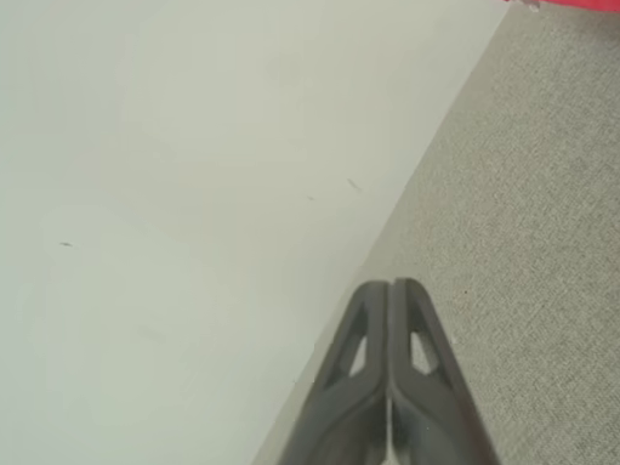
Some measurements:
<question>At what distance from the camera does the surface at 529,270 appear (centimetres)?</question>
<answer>27.5cm, roughly.</answer>
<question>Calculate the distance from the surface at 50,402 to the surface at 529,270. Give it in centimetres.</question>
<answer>Roughly 60.1cm.</answer>
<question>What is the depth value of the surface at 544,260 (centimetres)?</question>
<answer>Close to 26.6cm.</answer>
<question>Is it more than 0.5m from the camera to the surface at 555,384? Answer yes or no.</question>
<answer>No</answer>
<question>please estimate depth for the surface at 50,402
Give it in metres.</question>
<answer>That's 0.696m.</answer>
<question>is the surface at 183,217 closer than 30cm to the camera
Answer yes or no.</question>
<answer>No</answer>
